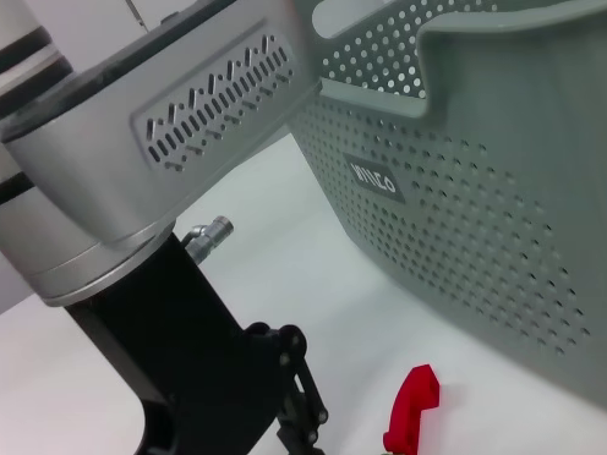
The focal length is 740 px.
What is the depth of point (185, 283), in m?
0.270
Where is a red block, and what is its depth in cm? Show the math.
Pixel: (419, 393)
Edge pixels: (396, 453), (430, 368)
Apparent size = sqrt((430 - 396)^2 + (453 - 368)^2) = 92 px
True size ≈ 4.6 cm
Depth = focal length * true size / apparent size = 740 * 4.6 / 92 = 37.0 cm
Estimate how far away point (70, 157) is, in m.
0.222
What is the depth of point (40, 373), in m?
0.578
